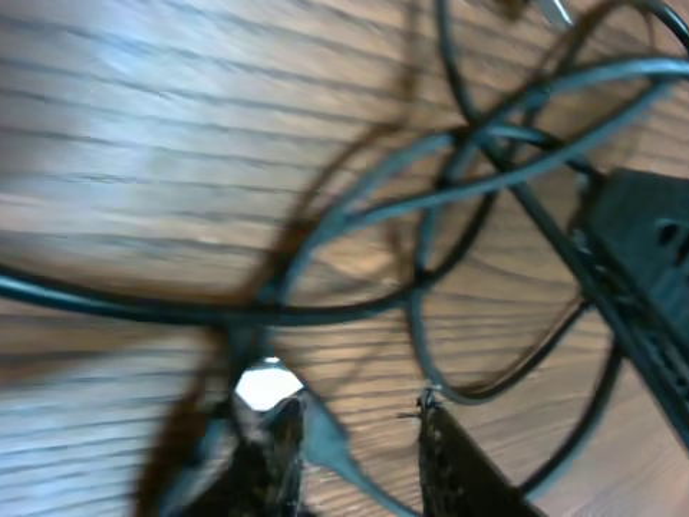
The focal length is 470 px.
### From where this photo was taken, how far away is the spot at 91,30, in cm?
7.9 cm

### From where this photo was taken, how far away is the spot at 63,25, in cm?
7.7 cm

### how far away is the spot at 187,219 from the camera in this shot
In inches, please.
3.8 in

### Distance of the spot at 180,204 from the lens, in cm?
9.6 cm

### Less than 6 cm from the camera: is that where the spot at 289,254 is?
no

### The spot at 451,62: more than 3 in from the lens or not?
yes

